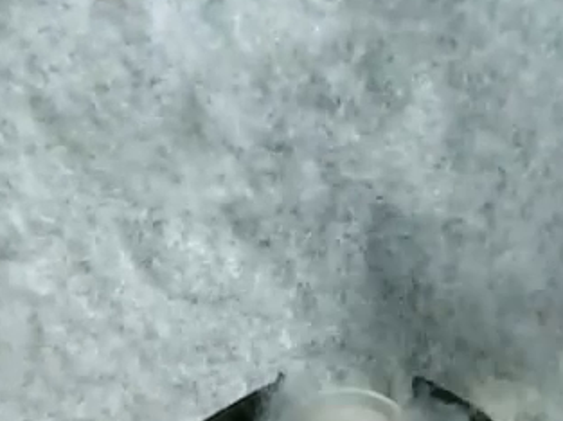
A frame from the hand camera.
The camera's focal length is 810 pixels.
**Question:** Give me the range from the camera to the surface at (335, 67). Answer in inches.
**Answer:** around 4.7 inches

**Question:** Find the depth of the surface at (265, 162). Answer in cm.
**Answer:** around 12.6 centimeters

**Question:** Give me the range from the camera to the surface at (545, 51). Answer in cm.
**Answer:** around 12.0 centimeters

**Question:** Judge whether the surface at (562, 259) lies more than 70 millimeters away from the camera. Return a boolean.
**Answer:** true

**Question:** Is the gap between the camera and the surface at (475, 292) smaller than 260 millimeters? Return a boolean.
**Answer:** true

